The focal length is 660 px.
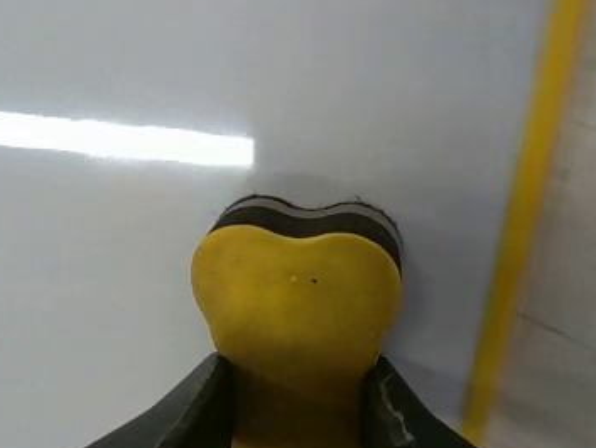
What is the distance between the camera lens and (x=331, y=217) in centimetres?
12.9

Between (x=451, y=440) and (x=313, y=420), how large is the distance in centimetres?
4.8

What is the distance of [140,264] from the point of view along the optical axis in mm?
204

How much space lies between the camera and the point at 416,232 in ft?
0.49

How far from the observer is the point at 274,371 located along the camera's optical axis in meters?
0.13

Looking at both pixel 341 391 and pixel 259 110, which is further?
pixel 259 110

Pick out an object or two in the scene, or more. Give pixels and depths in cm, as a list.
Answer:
- small yellow eraser (296,310): 12.6 cm

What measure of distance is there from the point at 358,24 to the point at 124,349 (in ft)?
0.45

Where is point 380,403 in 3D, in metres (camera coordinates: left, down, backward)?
(-0.014, 0.031, -0.110)

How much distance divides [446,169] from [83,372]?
157 millimetres

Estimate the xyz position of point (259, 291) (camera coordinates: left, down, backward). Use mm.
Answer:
(7, 13, -125)

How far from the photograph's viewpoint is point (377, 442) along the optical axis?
0.11m

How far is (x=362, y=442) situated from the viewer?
13.6 cm

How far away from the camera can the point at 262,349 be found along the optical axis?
0.13 metres

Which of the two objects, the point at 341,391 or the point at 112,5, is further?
the point at 112,5

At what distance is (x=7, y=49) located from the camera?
0.676ft

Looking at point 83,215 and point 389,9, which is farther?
point 83,215
